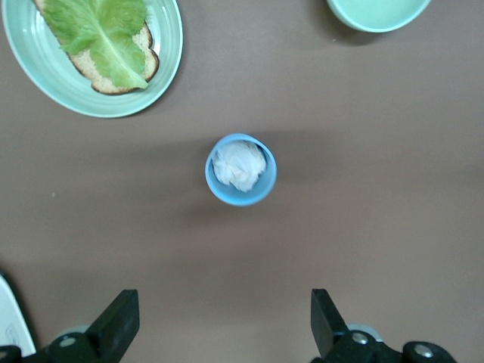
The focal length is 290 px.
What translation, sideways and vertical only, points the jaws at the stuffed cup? Right 0.5 cm, up 6.3 cm.
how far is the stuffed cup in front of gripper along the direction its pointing 21.9 cm.
